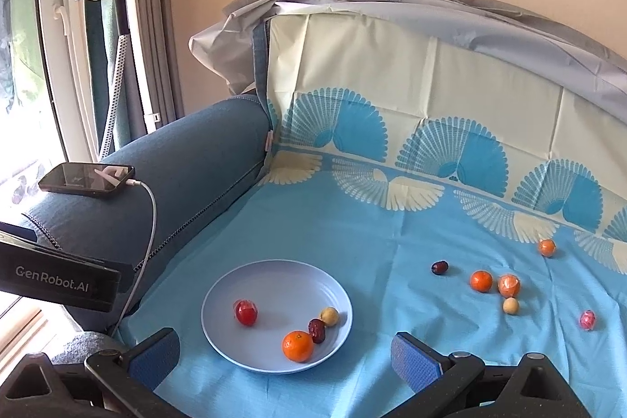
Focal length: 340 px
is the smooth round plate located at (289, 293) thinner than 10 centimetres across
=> nope
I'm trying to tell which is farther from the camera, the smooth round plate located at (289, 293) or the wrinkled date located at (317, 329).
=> the smooth round plate
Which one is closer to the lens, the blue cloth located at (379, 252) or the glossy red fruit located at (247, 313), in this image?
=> the glossy red fruit
